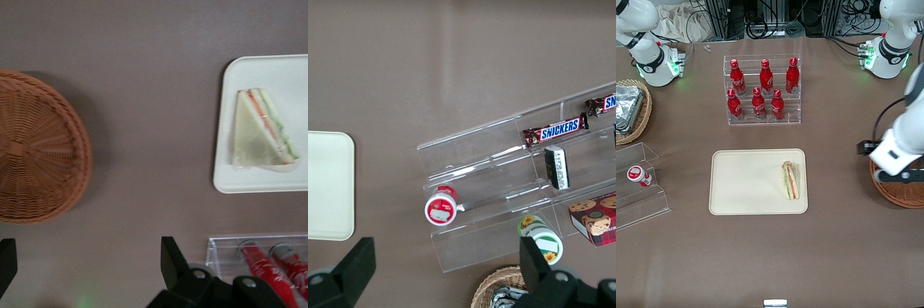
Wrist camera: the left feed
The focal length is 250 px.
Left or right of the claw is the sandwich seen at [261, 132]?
Right.

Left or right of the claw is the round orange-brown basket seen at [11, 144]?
Left.

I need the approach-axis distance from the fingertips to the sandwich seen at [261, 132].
255mm.

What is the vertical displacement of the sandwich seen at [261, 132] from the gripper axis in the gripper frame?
52mm up.

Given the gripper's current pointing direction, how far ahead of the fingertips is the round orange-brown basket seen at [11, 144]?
322mm.

